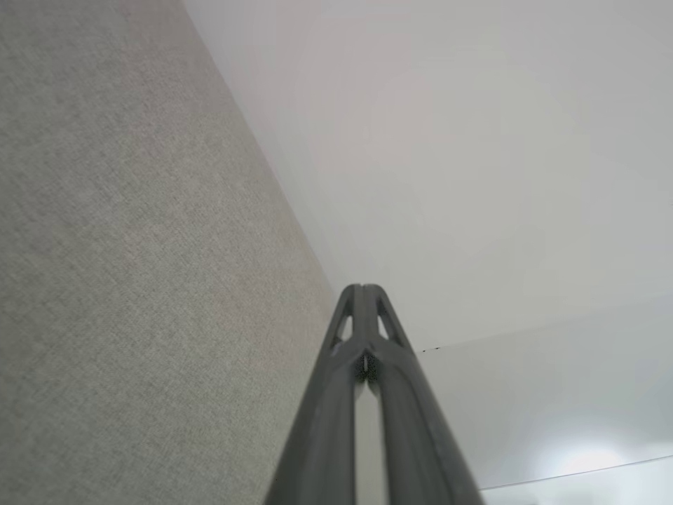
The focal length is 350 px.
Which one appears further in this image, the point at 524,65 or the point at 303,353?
the point at 524,65

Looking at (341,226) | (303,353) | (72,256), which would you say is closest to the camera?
(72,256)

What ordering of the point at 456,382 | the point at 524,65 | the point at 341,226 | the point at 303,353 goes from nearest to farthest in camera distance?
the point at 303,353 < the point at 524,65 < the point at 341,226 < the point at 456,382

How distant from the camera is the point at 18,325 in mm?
145

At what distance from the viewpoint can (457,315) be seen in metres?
0.812

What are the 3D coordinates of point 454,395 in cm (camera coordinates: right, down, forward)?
(34.7, 42.1, 100.1)

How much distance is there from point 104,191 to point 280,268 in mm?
187

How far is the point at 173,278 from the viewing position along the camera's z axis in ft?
0.734

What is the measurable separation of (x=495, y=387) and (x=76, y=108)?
1.049m

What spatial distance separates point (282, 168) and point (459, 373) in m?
0.721

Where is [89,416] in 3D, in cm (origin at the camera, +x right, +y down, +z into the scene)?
(-11.0, 7.3, 16.2)

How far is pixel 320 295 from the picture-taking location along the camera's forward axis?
1.487ft

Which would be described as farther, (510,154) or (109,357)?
(510,154)

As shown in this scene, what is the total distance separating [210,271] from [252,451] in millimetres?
130

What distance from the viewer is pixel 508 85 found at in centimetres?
50.4

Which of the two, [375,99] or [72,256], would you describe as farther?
[375,99]

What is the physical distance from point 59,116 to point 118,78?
0.063 m

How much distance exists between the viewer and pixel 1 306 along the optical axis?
0.462ft

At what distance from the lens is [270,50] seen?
50.7 cm

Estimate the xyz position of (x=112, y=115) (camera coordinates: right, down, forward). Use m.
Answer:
(-0.136, -0.084, 0.215)

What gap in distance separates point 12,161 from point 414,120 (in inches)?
20.15

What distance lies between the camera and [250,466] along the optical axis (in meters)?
0.245

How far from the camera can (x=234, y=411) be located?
24.2 centimetres
